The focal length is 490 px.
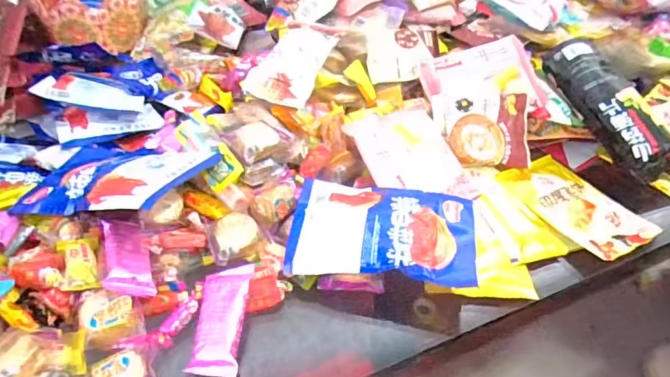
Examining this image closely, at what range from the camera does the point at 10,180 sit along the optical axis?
20.19 inches

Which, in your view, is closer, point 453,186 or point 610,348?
point 453,186

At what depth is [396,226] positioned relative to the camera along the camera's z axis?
46.7cm

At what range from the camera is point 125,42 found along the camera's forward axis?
766mm

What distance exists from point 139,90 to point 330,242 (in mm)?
352

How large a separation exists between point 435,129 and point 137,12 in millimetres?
508

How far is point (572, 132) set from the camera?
61.1cm

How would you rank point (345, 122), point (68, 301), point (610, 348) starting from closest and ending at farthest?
point (68, 301) → point (345, 122) → point (610, 348)

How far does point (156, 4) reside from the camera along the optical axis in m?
0.844

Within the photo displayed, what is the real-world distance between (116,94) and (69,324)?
288mm

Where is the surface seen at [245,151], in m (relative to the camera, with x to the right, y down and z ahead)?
(-0.090, -0.037, 0.493)

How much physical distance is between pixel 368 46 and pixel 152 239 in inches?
14.15

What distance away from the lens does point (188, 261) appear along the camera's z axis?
1.538 ft

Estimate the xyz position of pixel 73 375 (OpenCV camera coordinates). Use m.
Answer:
(-0.208, 0.149, 0.389)

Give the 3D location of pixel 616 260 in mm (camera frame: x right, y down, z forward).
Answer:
(274, 70, 476)

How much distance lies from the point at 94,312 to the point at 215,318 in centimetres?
9.6

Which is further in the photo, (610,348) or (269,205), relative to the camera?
(610,348)

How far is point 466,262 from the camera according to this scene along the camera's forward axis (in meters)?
0.448

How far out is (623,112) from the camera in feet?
1.836

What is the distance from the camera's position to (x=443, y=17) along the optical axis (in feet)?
2.247

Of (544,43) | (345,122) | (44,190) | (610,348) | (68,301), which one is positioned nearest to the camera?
(68,301)

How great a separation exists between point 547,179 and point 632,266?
2.103 feet
